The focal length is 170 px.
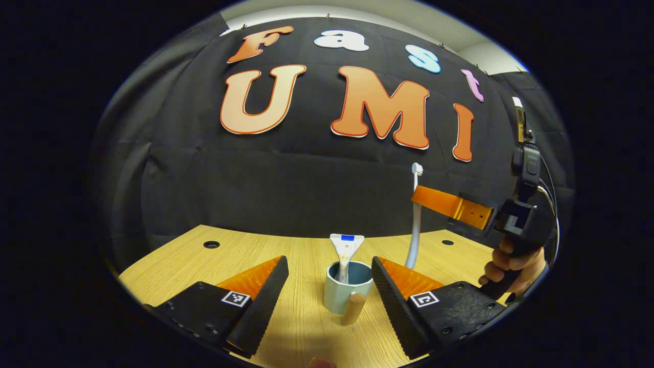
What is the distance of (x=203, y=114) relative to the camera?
440 millimetres

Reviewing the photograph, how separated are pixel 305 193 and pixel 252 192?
18.5 centimetres

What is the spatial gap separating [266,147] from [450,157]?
27.94 inches

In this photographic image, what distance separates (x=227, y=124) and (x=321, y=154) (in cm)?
36.3

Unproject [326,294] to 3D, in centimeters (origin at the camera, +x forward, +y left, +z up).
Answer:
(23.8, 0.1, -21.8)

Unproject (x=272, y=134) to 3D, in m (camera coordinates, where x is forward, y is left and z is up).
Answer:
(0.476, 0.174, 0.195)

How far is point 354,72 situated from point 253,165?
512 mm

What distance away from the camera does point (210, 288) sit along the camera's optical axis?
0.063m

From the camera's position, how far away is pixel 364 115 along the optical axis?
18.44 inches

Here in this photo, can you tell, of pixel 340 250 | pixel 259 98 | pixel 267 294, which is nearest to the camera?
pixel 267 294

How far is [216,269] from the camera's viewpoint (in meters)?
0.288

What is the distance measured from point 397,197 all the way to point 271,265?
52.7 centimetres

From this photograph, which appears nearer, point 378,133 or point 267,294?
point 267,294

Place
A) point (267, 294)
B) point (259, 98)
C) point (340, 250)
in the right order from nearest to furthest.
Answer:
point (267, 294)
point (340, 250)
point (259, 98)

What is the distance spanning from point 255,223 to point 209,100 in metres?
0.594

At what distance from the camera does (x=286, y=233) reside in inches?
21.87

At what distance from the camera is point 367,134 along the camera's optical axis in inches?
19.15

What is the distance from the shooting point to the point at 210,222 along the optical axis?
516 millimetres

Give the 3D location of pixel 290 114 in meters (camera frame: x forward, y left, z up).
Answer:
(0.464, 0.115, 0.265)

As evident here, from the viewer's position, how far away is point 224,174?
49.1 cm

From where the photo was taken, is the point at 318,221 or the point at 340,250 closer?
the point at 340,250

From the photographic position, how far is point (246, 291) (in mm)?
76
